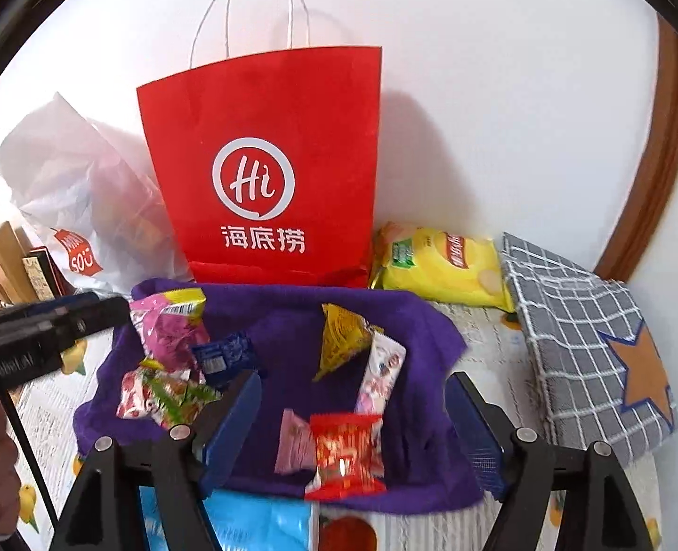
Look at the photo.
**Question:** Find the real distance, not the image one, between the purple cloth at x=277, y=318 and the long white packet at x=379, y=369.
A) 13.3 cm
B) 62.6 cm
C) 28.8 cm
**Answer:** A)

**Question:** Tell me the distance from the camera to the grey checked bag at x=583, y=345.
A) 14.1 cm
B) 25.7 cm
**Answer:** B)

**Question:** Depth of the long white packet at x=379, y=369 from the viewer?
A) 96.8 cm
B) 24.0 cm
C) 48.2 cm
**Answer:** B)

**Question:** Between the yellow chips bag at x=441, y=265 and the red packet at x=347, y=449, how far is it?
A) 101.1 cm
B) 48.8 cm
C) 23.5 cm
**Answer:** C)

